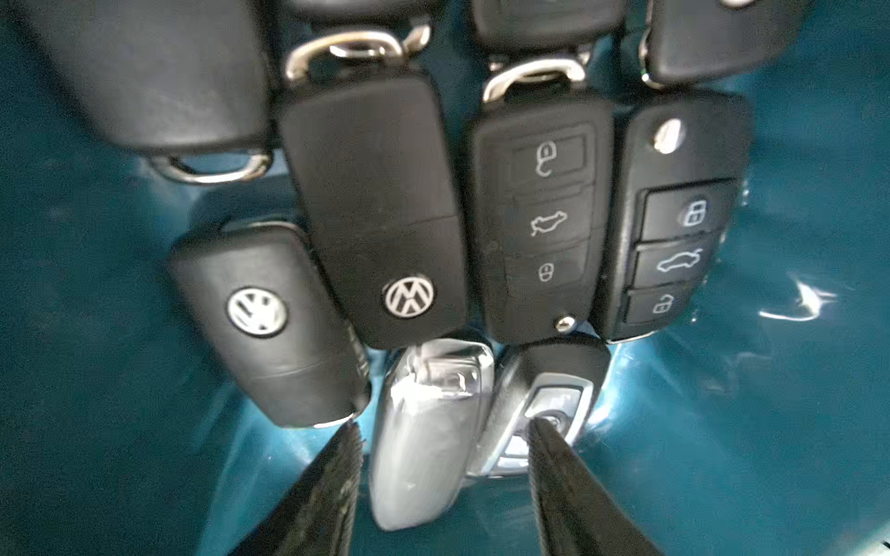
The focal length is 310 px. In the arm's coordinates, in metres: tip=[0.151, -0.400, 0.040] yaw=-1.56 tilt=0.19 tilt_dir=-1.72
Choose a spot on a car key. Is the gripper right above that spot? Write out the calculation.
Car key: at (429, 434)
Going straight down, the gripper lands at: (444, 442)
Offset right in the image ≈ -0.005 m
Offset up in the image ≈ 0.006 m
Image right, in the arm's axes = (cos(yaw), sin(yaw)) = (cos(-1.56), sin(-1.56)) = (0.011, -1.000)
Image up, in the arm's axes = (-sin(yaw), cos(yaw)) = (1.000, 0.011)
Move = offset right × image right + offset up × image up = -0.005 × (0.011, -1.000) + 0.006 × (1.000, 0.011) = (0.006, 0.005) m
Goal = tip + move = (0.151, -0.400) + (0.006, 0.005) = (0.157, -0.395) m
Length of the move = √(0.006² + 0.005²) = 0.008 m
Lined up (within 0.02 m)? 0.008 < 0.02, so yes
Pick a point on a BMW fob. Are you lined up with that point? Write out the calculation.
BMW fob: at (543, 399)
Going straight down, the gripper lands at: (444, 442)
Offset right in the image ≈ 0.032 m
Offset up in the image ≈ 0.010 m
Image right, in the arm's axes = (cos(yaw), sin(yaw)) = (cos(-1.56), sin(-1.56)) = (0.011, -1.000)
Image up, in the arm's axes = (-sin(yaw), cos(yaw)) = (1.000, 0.011)
Move = offset right × image right + offset up × image up = 0.032 × (0.011, -1.000) + 0.010 × (1.000, 0.011) = (0.010, -0.032) m
Goal = tip + move = (0.151, -0.400) + (0.010, -0.032) = (0.161, -0.432) m
Length of the move = √(0.010² + (-0.032)²) = 0.034 m
Lined up (within 0.02 m)? 0.034 ≥ 0.02, so no
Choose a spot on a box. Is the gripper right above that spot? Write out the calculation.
Box: at (794, 240)
Going straight down, the gripper lands at: (444, 442)
Offset right in the image ≈ 0.081 m
Offset up in the image ≈ 0.061 m
Image right, in the arm's axes = (cos(yaw), sin(yaw)) = (cos(-1.56), sin(-1.56)) = (0.011, -1.000)
Image up, in the arm's axes = (-sin(yaw), cos(yaw)) = (1.000, 0.011)
Move = offset right × image right + offset up × image up = 0.081 × (0.011, -1.000) + 0.061 × (1.000, 0.011) = (0.062, -0.080) m
Goal = tip + move = (0.151, -0.400) + (0.062, -0.080) = (0.213, -0.480) m
Length of the move = √(0.062² + (-0.080)²) = 0.101 m
Lined up (within 0.02 m)? 0.101 ≥ 0.02, so no
